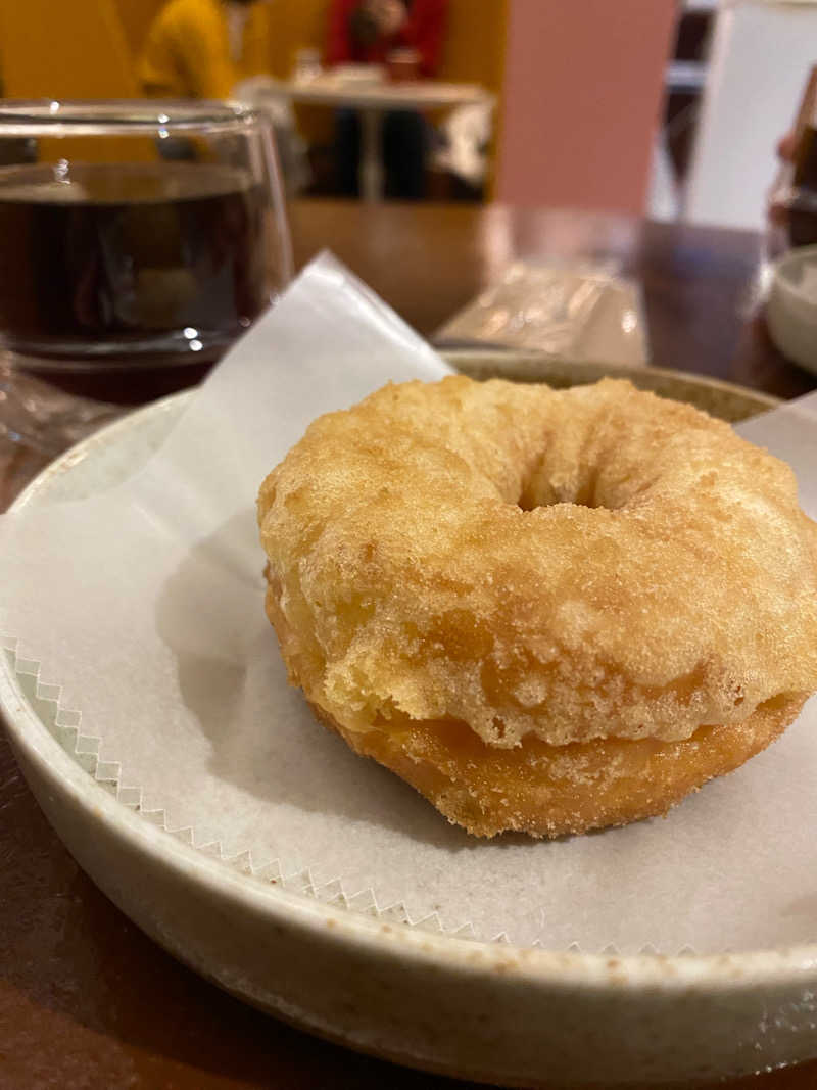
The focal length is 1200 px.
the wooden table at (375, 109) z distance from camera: 3.4 m.
